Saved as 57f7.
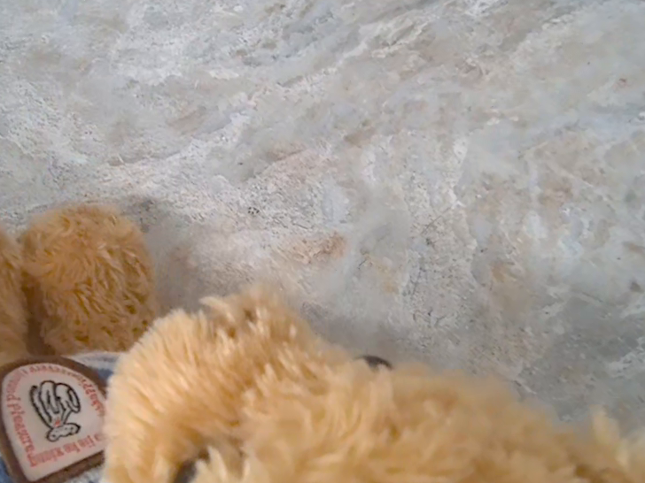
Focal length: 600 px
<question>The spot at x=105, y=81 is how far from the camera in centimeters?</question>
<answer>36.2 centimeters from the camera.</answer>
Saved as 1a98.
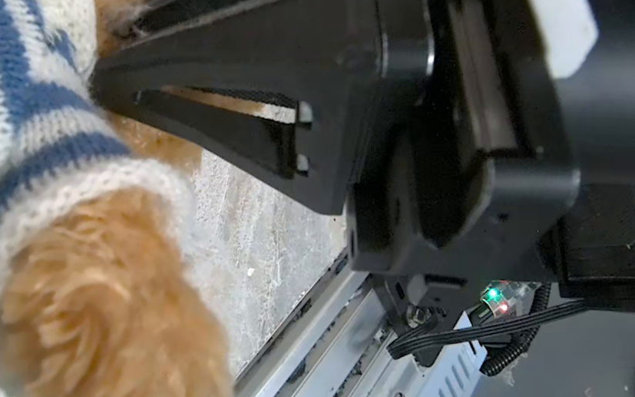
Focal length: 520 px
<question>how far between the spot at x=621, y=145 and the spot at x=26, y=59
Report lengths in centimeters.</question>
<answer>My estimate is 12.2 centimeters.</answer>
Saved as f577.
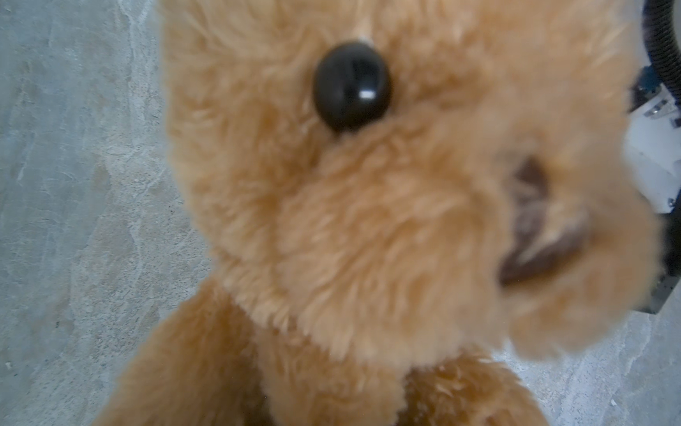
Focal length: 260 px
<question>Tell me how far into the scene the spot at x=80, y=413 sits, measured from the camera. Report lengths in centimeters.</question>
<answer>I'd estimate 18.0 centimeters.</answer>
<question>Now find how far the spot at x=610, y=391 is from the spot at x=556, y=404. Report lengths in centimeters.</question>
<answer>~7.8 centimeters</answer>
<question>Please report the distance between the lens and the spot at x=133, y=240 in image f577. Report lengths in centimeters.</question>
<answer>Its depth is about 22.1 centimeters.</answer>
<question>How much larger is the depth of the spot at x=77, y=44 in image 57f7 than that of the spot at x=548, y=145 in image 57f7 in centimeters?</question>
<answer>Something like 6.8 centimeters.</answer>
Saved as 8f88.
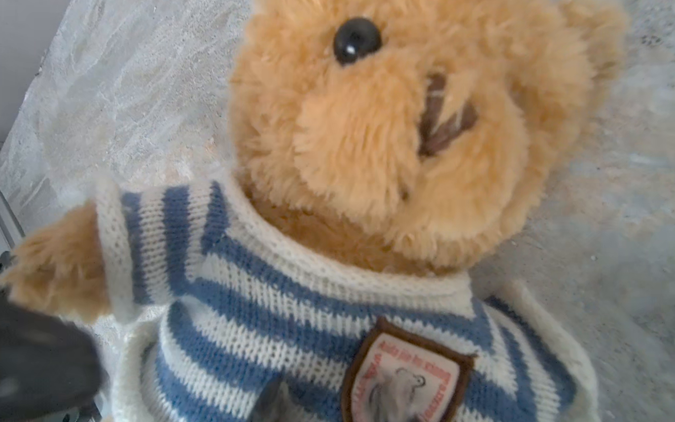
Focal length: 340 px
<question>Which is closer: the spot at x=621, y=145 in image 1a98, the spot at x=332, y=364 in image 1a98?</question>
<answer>The spot at x=621, y=145 in image 1a98 is closer.</answer>
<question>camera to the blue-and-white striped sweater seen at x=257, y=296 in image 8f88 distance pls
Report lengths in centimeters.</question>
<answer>9.7 centimeters, roughly.</answer>
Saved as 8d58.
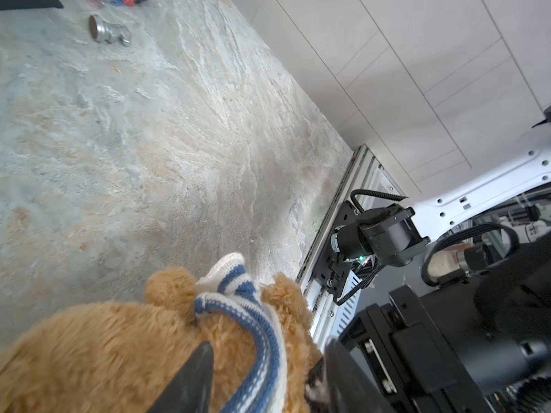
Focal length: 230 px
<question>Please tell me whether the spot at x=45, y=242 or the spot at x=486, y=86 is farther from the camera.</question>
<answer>I think the spot at x=486, y=86.</answer>
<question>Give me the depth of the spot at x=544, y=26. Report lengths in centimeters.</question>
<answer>Depth: 42.3 centimeters.</answer>
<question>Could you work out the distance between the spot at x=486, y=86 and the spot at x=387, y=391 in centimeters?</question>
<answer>Approximately 61.7 centimeters.</answer>
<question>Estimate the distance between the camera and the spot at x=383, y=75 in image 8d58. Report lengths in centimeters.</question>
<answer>55.9 centimeters.</answer>
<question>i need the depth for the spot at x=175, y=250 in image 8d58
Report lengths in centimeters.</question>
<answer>30.2 centimeters.</answer>
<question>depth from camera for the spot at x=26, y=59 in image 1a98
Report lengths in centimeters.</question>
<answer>I'd estimate 8.7 centimeters.</answer>
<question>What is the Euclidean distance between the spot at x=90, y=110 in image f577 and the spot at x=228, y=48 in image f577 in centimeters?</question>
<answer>The distance is about 28.5 centimeters.</answer>
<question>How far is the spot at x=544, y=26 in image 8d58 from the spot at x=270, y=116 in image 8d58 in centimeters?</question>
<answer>My estimate is 48.2 centimeters.</answer>
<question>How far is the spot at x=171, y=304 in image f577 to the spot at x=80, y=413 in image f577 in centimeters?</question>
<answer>That's roughly 9.2 centimeters.</answer>
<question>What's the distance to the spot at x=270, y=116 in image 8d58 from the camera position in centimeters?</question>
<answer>49.0 centimeters.</answer>
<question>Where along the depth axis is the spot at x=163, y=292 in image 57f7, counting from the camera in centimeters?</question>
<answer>Depth: 29.7 centimeters.</answer>
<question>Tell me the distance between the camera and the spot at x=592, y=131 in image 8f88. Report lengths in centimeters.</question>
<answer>Its depth is about 15.0 centimeters.</answer>
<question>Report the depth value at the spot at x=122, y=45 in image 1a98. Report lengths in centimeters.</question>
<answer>Maybe 13.8 centimeters.</answer>
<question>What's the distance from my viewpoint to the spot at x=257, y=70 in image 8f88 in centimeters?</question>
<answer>The camera is 10.6 centimeters from the spot at x=257, y=70 in image 8f88.</answer>
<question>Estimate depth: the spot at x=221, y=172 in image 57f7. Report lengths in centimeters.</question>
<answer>Roughly 32.5 centimeters.</answer>
